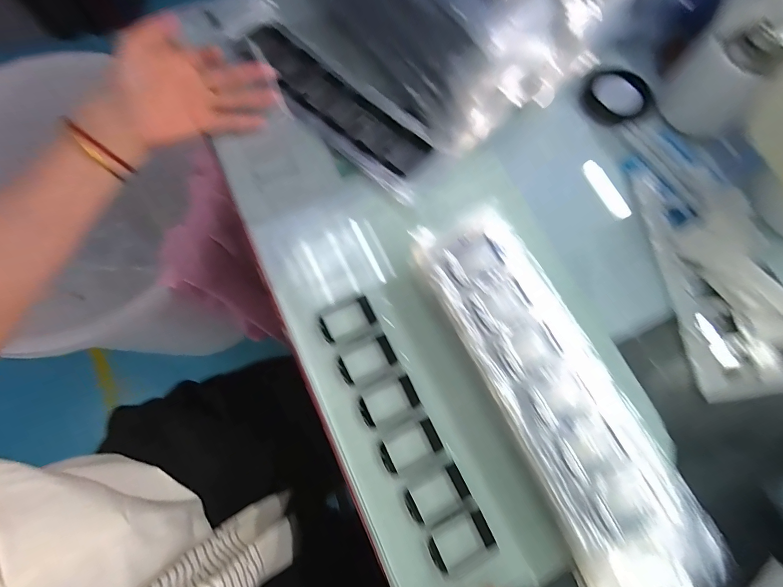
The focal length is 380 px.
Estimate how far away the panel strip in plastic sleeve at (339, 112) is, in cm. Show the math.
Edge pixels: (246, 38), (413, 172)
Real size ≈ 22.8 cm
Size in the image = √((413 - 246)² + (172 - 38)²) = 214 px
Depth = focal length × real size / size in the image = 380 × 22.8 / 214 = 40.5 cm
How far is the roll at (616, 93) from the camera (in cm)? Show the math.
Edge pixels: (579, 98), (653, 98)
Real size ≈ 8.6 cm
Size in the image = 653 - 579 = 74 px
Depth = focal length × real size / size in the image = 380 × 8.6 / 74 = 44.2 cm
